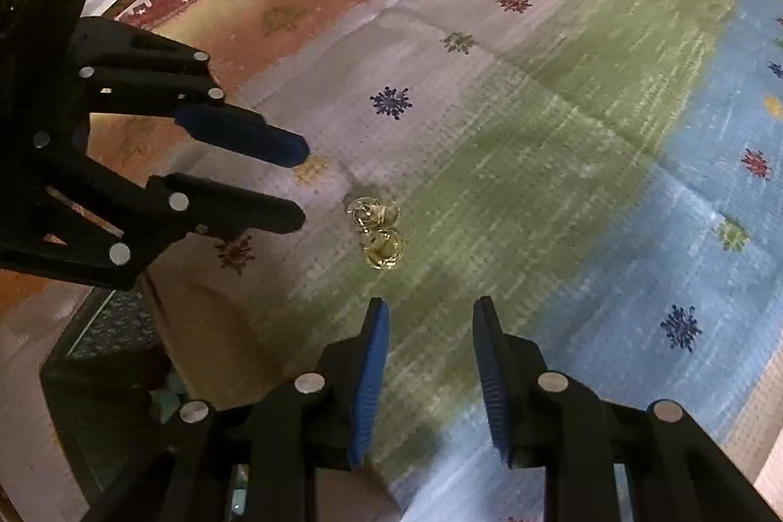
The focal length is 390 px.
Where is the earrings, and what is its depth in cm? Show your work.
Location: (378, 231)
Edge pixels: (366, 196), (394, 267)
Size in the image = √((394 - 366)² + (267 - 196)²) = 76 px
Real size ≈ 3.8 cm
Depth = focal length × real size / size in the image = 390 × 3.8 / 76 = 19.5 cm
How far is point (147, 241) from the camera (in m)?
0.096
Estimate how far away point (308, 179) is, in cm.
19.3
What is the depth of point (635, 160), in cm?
18.0
